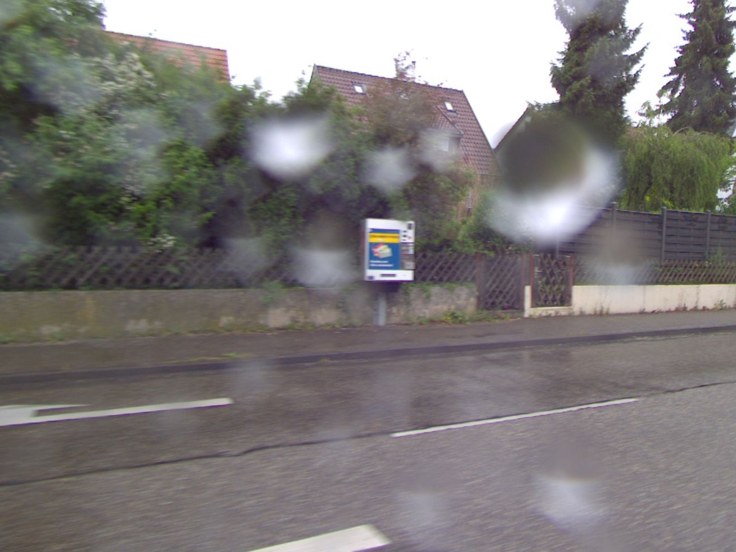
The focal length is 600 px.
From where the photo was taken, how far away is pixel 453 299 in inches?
454

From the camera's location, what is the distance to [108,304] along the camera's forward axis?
29.7 feet

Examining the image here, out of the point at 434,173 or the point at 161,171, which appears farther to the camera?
the point at 434,173

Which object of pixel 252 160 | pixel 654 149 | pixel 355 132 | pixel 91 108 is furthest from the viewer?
pixel 654 149

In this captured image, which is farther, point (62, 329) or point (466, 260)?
point (466, 260)

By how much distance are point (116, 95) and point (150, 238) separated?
2043 mm

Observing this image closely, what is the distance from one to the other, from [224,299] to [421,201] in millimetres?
4539

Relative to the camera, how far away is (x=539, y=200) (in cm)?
1705

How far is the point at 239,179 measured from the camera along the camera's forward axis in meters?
10.5

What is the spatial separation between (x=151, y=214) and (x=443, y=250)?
511 cm

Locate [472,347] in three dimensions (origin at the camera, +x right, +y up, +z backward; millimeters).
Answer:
(1625, -1062, -9252)

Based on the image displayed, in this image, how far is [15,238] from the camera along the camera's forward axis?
30.7ft

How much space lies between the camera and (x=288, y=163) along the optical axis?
10.3m

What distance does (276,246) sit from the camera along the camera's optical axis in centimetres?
1088

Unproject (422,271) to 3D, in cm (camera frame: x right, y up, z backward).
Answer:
(104, 8, -1133)

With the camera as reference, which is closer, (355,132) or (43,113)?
(43,113)

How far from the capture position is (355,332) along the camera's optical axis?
10.4 metres

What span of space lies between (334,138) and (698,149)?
49.1ft

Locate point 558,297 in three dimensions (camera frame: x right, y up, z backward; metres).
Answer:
(4.21, -0.45, -12.98)

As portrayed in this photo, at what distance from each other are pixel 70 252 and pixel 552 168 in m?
12.6

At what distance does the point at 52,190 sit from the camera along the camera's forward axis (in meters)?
8.89

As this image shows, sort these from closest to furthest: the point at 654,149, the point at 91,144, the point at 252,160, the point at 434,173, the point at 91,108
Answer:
the point at 91,144, the point at 91,108, the point at 252,160, the point at 434,173, the point at 654,149

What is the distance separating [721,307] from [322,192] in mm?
10594
